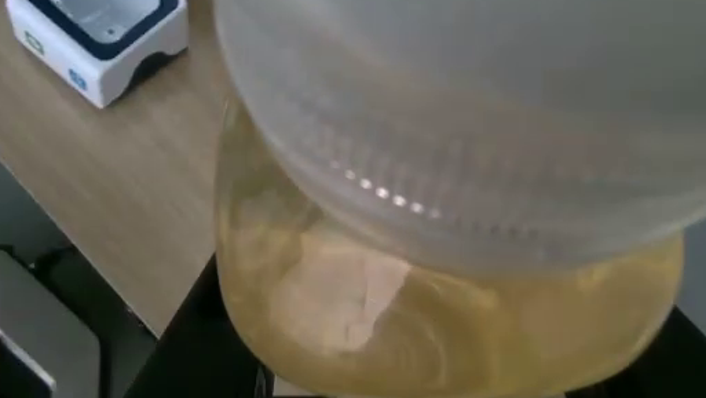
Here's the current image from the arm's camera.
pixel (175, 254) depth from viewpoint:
0.406 m.
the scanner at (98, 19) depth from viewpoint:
0.381 m.
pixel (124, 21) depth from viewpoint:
0.387 m.
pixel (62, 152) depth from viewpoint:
0.396 m.
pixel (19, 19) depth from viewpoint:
0.370 m.
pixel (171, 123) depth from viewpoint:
0.438 m.
